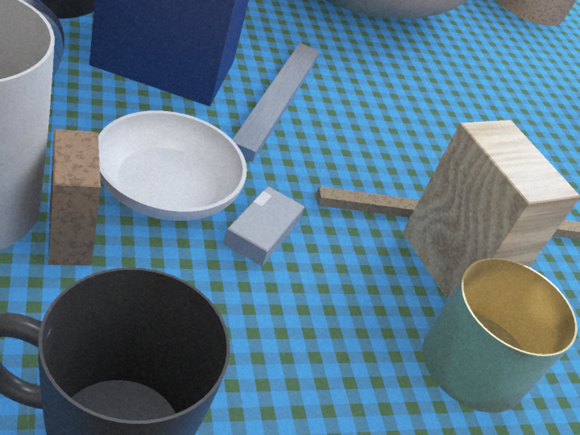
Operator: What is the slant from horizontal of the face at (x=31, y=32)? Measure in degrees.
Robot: 89
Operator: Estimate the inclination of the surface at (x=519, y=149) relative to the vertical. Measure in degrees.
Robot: 90
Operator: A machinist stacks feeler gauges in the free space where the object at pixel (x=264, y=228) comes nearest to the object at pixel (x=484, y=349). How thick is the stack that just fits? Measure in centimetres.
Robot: 10.8
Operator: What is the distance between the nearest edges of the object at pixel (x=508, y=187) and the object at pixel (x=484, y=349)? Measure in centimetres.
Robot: 0.4
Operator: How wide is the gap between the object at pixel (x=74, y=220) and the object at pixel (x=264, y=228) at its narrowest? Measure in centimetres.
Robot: 8.1
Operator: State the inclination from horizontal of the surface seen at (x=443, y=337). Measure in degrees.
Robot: 89
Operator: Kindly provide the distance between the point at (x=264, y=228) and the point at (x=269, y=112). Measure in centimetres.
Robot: 13.3
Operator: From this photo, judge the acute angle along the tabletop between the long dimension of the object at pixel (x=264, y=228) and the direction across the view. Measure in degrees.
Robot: 63
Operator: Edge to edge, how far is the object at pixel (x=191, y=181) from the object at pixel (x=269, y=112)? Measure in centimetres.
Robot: 1.7
